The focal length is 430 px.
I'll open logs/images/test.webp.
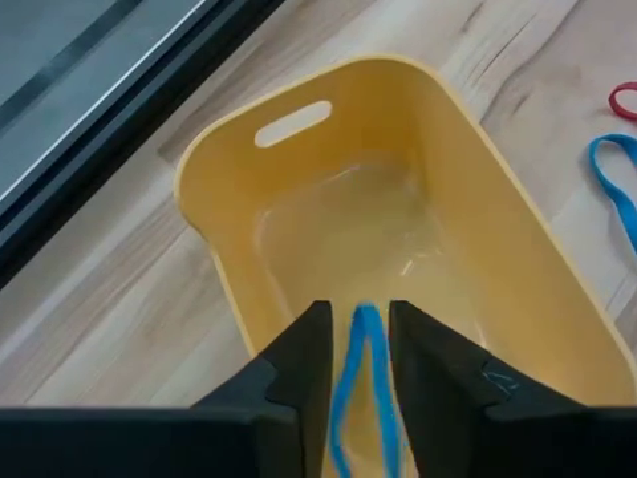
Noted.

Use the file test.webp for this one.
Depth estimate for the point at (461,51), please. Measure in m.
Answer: It's roughly 0.222 meters from the lens.
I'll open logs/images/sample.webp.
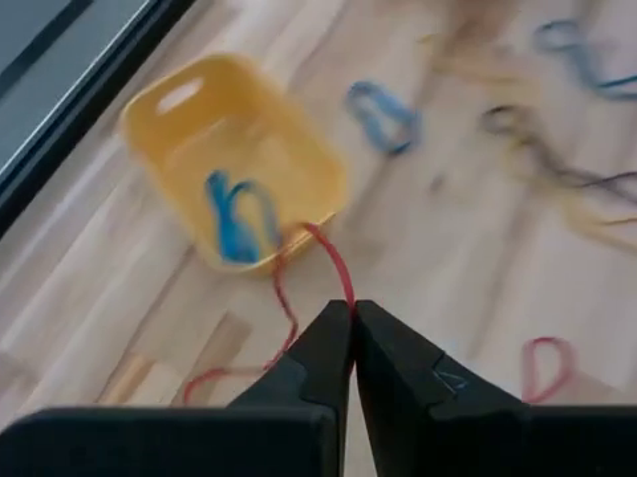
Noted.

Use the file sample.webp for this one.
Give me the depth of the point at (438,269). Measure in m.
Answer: Close to 0.314 meters.
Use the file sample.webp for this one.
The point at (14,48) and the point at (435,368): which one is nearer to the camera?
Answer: I'd say the point at (435,368).
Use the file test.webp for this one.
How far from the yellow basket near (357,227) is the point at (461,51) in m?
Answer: About 0.111 meters.
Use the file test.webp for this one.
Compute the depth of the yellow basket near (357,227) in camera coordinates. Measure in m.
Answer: The camera is 0.197 meters from the yellow basket near (357,227).
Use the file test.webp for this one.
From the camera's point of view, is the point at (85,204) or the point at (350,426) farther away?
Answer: The point at (85,204), it's more distant.
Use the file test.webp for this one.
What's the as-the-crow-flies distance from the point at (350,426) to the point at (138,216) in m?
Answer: Somewhere around 0.143 meters.
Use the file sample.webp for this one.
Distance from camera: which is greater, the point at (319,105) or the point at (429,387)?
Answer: The point at (319,105), it's more distant.
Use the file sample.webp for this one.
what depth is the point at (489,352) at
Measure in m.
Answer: The camera is 0.294 meters from the point at (489,352).
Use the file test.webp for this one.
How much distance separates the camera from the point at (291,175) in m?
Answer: The point at (291,175) sits about 0.196 meters away.
